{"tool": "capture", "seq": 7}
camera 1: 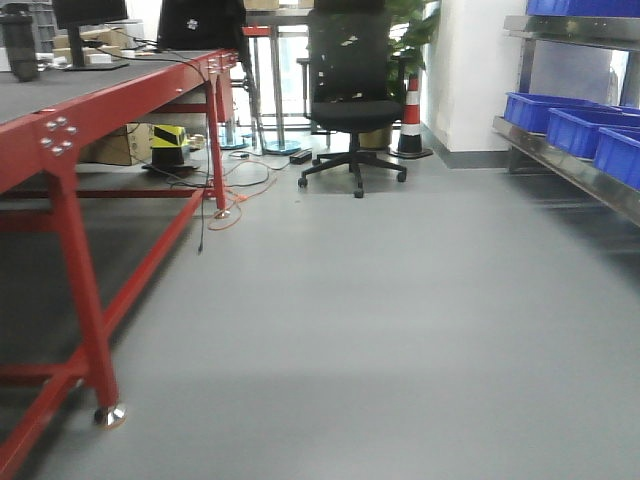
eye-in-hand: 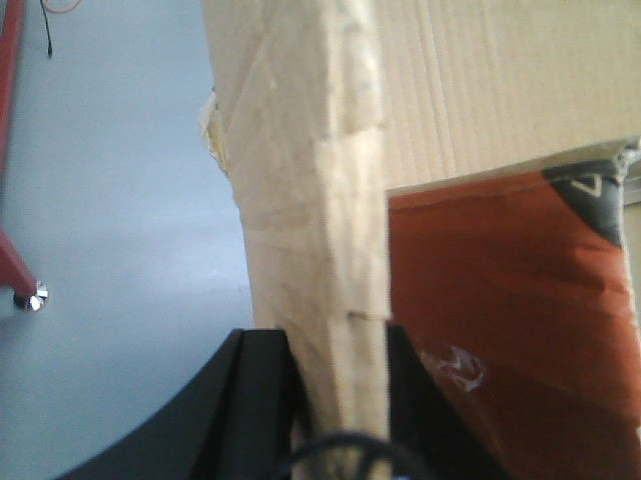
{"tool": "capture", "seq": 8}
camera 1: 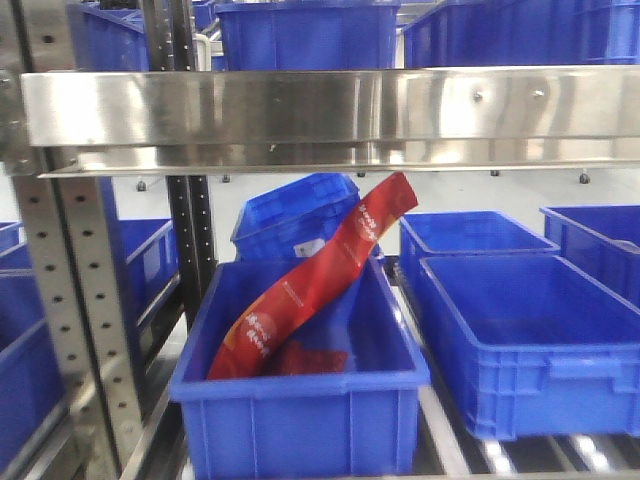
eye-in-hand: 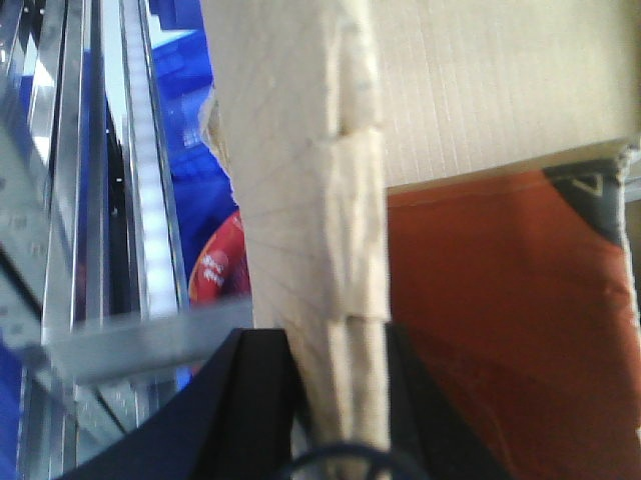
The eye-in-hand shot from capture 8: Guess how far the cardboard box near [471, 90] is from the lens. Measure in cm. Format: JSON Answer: {"value_cm": 29.6}
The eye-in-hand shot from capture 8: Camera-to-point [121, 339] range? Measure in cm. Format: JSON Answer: {"value_cm": 40.1}
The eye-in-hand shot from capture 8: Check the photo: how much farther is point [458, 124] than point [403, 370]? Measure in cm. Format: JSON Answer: {"value_cm": 21.1}
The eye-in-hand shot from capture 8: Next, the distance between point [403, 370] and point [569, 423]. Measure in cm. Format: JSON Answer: {"value_cm": 8.5}
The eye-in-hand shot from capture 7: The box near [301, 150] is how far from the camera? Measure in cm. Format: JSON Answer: {"value_cm": 9.7}
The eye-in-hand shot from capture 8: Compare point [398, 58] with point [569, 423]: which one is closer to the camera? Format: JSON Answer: {"value": "point [569, 423]"}
